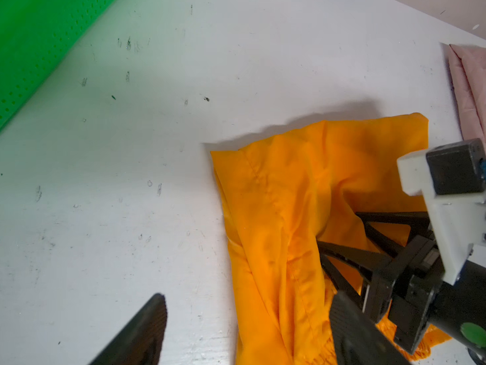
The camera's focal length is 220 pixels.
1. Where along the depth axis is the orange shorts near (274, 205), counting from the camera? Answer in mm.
221 millimetres.
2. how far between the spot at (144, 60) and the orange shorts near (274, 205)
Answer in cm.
It comes to 20.4 centimetres.
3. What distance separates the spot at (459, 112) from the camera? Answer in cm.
Approximately 37.8 centimetres.
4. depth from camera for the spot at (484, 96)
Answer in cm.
35.8 centimetres, roughly.
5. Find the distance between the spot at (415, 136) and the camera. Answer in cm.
I'd say 25.4 centimetres.
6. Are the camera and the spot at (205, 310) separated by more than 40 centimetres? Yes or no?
no
